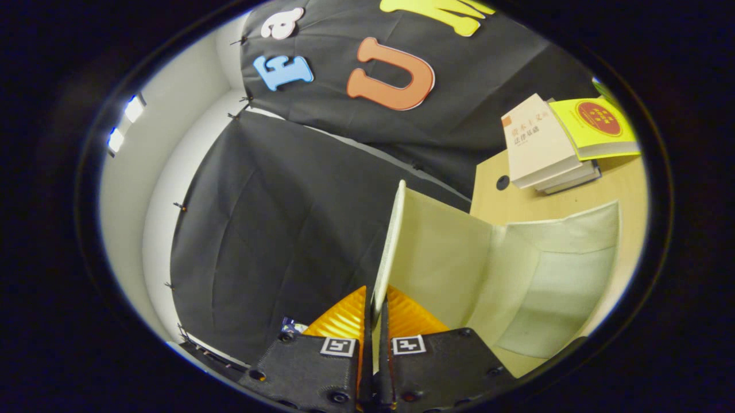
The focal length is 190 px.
### i need the depth for the spot at pixel <315, 254>
Answer in centimetres. Format: JSON
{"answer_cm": 84.7}

### What is the distance between the camera and the spot at pixel <279, 90> in centimetres? Format: JSON
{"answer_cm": 69.1}

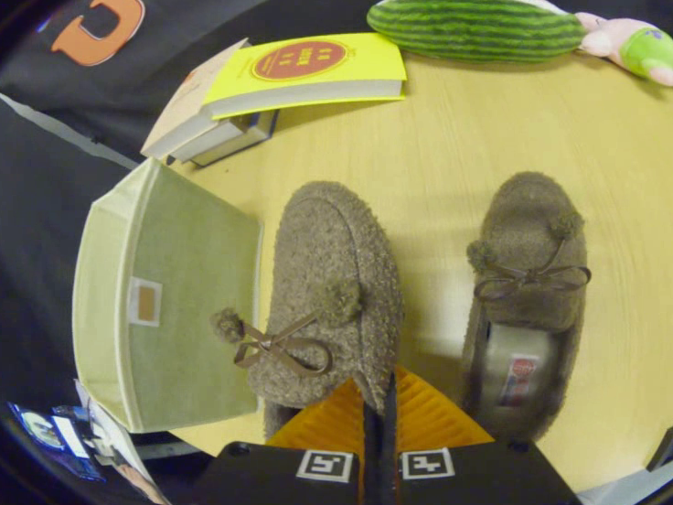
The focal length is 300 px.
### i need the depth for the pale green fabric storage box at <166, 320>
Answer in centimetres. Format: JSON
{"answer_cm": 23.2}

### What is the distance between the camera and the spot at pixel <598, 121> in centimetres? Format: JSON
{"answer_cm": 21.3}

